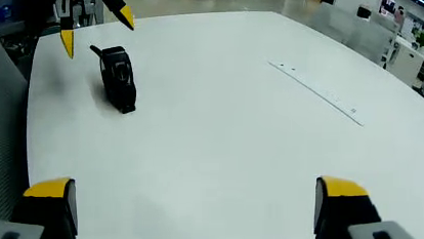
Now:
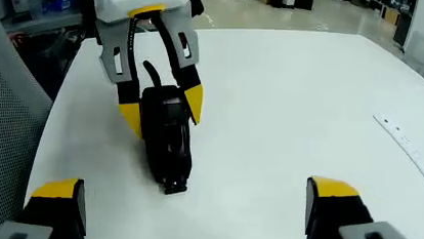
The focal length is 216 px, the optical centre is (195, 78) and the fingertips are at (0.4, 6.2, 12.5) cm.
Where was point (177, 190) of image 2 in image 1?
[129, 110]
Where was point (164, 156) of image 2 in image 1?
[118, 84]
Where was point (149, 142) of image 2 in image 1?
[107, 82]
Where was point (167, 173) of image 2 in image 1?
[121, 102]
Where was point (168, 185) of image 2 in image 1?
[123, 110]
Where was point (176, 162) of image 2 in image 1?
[126, 90]
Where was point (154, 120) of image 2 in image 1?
[109, 66]
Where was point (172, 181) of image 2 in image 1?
[125, 105]
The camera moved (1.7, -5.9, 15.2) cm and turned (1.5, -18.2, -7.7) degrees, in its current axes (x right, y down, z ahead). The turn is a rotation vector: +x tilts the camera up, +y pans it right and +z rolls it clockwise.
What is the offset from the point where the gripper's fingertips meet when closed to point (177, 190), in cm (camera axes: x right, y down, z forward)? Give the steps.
In image 1: (129, 110)
Lens distortion: too large to triangulate
Estimated depth ≈ 20.2 cm
Right of the camera ≈ -1.8 cm
Down from the camera ≈ 11.6 cm
Offset = (right, down, depth) − fingertips = (-1.8, 11.6, 20.2) − (0.4, 6.2, 12.5) = (-2.2, 5.4, 7.7) cm
Between the fingers? no
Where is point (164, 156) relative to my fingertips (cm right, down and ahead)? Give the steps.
In image 1: (118, 84)
Lens distortion: small
Without the rotation = (118, 84) rotated by (-1.5, 18.2, 7.7) degrees = (189, 84)
Disparity in y = 84 − 156 = -72 px
Pixels from centre = 84 − 78 = 6 px
Depth = (focal length × move down − pixels from centre × move ahead) / disparity = (216 × (-5.9) − 6 × 15.2) / (-72) = (-1274.4 − 91.2) / (-72) = -1365.6 / (-72) = 19.0 cm
Right of the camera ≈ -2.9 cm
Down from the camera ≈ 7.1 cm
Offset = (right, down, depth) − fingertips = (-2.9, 7.1, 19.0) − (0.4, 6.2, 12.5) = (-3.3, 0.9, 6.5) cm
Between the fingers? no
